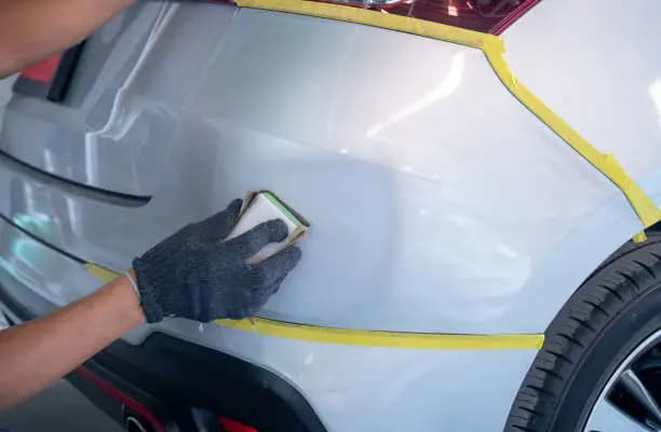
Width across the black knit glove at (213, 269), please.

0.11 metres.

Width across the sanding block at (266, 213), please.

0.08 metres.

How far away from the viewer does the black knit glove at (213, 269) sit?

1.31 metres.

what is distance of the knitted glove cuff at (149, 287) to the camera

1.32 metres.

